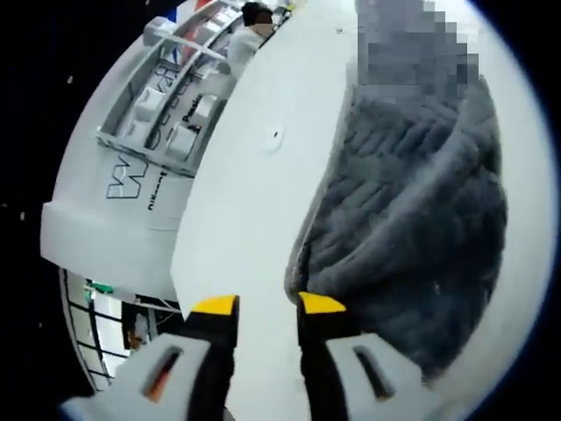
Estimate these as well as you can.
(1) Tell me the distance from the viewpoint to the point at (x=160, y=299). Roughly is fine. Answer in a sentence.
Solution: The distance between the lens and the point at (x=160, y=299) is 68 in.
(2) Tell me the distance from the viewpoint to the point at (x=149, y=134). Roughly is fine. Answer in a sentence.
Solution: The distance between the lens and the point at (x=149, y=134) is 62 in.
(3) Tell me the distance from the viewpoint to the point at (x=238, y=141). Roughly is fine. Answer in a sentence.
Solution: The distance between the lens and the point at (x=238, y=141) is 18 in.
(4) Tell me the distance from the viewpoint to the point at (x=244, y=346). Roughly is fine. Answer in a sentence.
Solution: The distance between the lens and the point at (x=244, y=346) is 8 in.
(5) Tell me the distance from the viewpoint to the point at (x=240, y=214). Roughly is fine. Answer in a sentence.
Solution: The distance between the lens and the point at (x=240, y=214) is 13 in.
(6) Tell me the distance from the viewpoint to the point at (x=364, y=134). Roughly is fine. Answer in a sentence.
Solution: The distance between the lens and the point at (x=364, y=134) is 6 in.
